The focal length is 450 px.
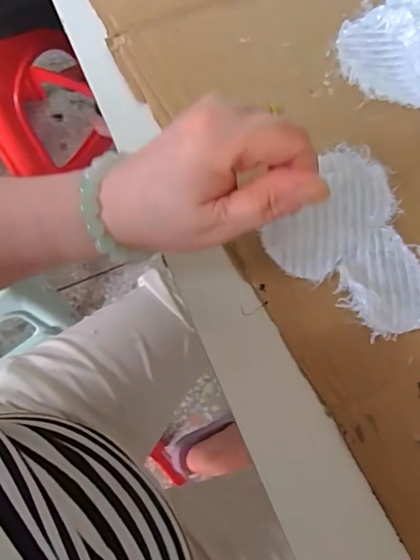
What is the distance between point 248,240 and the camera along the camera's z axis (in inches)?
11.49

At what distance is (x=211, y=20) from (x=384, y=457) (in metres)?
0.373

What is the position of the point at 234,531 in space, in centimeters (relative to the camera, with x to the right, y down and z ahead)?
(3.0, 25.3, 43.6)

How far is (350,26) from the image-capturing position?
14.43 inches

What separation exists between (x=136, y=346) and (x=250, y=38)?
1.019ft

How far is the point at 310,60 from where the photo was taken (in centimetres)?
36.7

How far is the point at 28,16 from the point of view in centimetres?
88.4

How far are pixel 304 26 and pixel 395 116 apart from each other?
118mm

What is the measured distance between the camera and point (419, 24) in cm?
34.1

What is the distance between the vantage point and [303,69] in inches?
14.35

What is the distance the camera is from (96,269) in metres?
1.208

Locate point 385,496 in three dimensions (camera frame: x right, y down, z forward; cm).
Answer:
(9.9, 12.0, 22.8)

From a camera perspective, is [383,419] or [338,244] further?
[338,244]

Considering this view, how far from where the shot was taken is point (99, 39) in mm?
396

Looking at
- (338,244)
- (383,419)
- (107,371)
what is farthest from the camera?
(107,371)

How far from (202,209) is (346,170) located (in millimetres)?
145

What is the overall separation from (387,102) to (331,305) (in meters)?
0.183

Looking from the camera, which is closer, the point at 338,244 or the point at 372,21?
the point at 338,244

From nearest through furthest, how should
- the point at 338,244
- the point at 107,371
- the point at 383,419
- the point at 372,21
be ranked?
1. the point at 383,419
2. the point at 338,244
3. the point at 372,21
4. the point at 107,371

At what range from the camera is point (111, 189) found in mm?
232

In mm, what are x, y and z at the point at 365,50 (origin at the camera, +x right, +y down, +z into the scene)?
(132, -187, 357)

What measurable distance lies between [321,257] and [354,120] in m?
0.127

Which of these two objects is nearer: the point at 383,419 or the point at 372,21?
the point at 383,419
